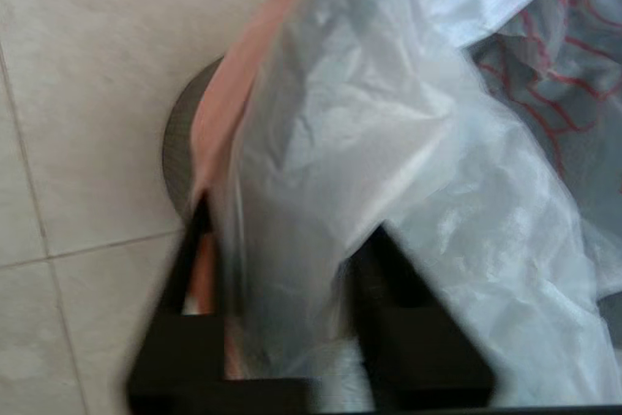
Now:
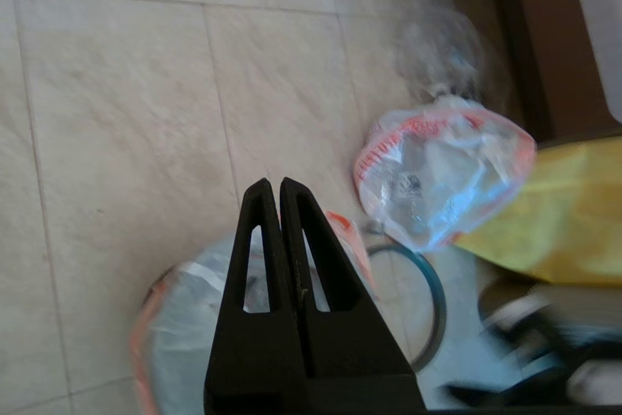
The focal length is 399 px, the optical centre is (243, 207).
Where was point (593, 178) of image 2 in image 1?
out of view
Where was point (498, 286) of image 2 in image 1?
out of view
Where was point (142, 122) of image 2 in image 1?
out of view
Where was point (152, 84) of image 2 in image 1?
out of view
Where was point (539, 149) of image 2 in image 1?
out of view
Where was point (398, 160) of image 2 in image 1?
out of view
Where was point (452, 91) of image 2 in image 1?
out of view
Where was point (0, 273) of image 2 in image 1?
out of view
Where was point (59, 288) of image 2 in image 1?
[14, 73]
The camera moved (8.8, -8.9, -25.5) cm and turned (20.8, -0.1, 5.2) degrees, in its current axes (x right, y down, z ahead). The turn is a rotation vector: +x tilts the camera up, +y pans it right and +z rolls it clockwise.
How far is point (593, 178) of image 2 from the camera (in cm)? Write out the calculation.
Match in image 1: out of view, so can't triangulate
Estimated depth ≈ 60.8 cm
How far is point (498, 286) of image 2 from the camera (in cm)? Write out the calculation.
Match in image 1: out of view, so can't triangulate
Estimated depth ≈ 84.0 cm
